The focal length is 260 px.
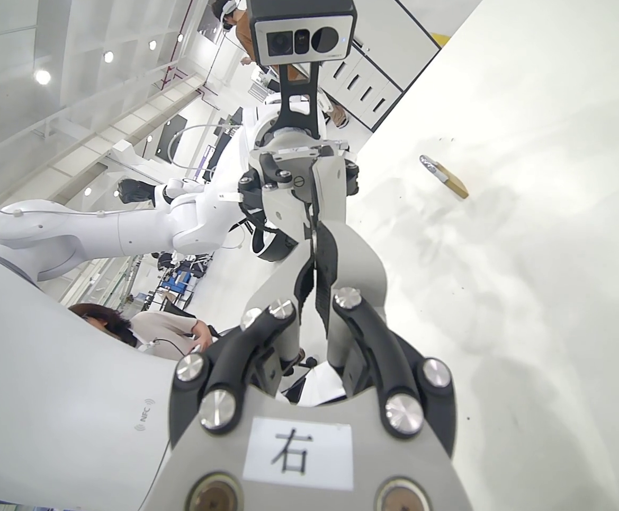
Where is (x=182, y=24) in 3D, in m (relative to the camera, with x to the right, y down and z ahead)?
(-2.651, -4.843, 4.572)

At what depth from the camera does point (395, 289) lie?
324mm

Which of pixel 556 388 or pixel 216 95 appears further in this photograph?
pixel 216 95

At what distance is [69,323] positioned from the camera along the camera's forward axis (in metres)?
0.34

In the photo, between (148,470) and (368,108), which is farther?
(368,108)

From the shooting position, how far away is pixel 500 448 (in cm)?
17.8

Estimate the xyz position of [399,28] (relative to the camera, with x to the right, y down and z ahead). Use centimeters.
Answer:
(64.6, -160.2, 161.8)

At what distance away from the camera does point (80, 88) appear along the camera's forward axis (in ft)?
11.40

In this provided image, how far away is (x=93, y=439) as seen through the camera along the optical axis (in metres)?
0.29

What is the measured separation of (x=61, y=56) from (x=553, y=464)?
5.33 meters

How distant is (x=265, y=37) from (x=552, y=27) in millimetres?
341

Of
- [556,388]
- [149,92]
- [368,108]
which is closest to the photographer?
[556,388]

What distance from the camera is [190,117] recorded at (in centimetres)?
554.7

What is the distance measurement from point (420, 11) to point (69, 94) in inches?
198.03

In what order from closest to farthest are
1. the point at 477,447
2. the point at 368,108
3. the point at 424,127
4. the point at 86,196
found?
the point at 477,447
the point at 424,127
the point at 368,108
the point at 86,196

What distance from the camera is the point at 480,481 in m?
0.18

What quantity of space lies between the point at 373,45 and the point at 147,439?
236.2cm

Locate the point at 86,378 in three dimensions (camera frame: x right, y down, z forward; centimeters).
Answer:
(-29.9, 16.7, 31.4)

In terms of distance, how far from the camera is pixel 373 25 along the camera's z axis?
1619mm

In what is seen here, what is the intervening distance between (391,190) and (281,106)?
0.25 metres

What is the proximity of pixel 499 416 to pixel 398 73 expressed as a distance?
7.535 feet

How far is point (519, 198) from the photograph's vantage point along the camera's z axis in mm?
228

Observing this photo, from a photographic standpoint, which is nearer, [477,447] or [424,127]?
[477,447]
